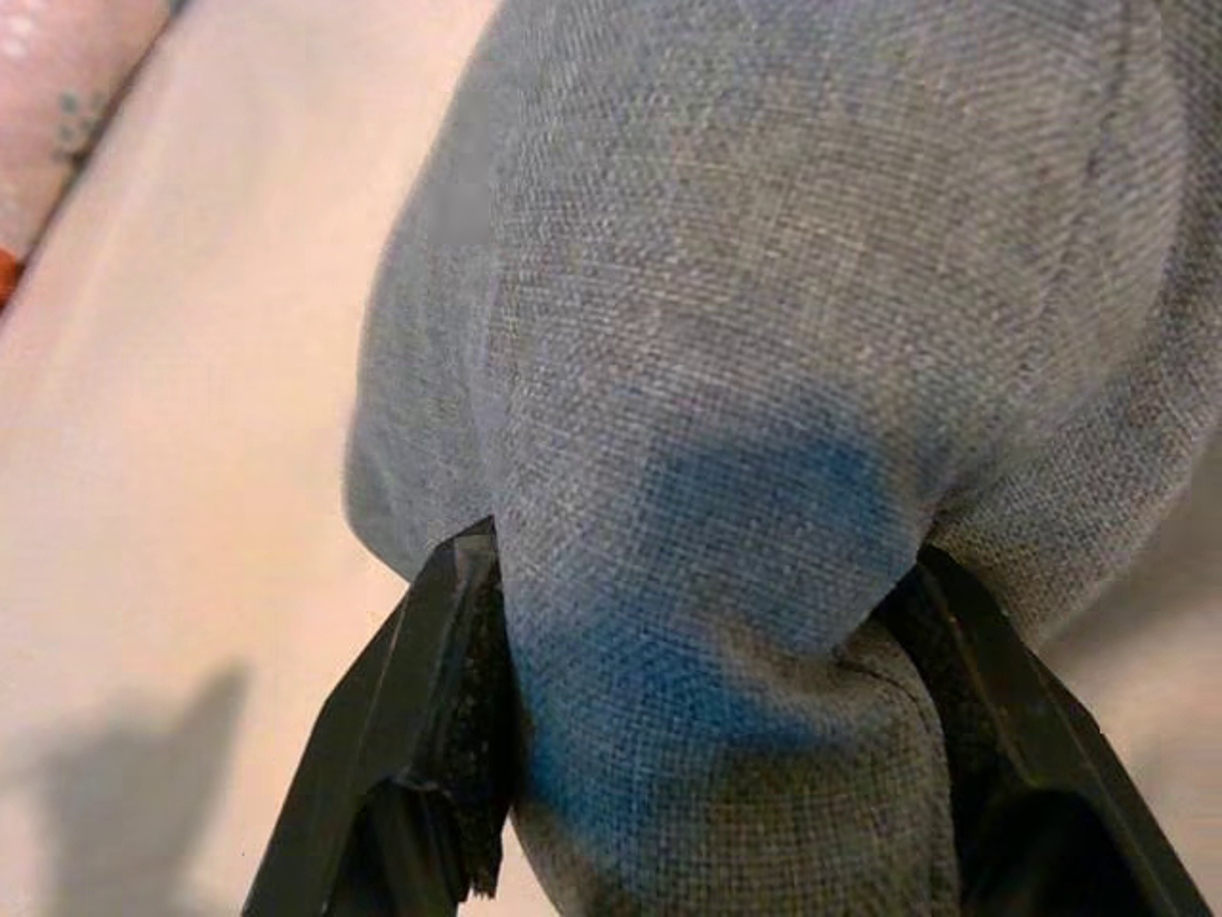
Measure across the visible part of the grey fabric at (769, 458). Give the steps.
Actual size: about 13.3 cm
Edge pixels: (348, 458), (1194, 458)
Size in the image = 1194 - 348 = 846 px
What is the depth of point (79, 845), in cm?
30.4
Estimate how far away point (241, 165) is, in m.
0.491
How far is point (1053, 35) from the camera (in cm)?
6.1
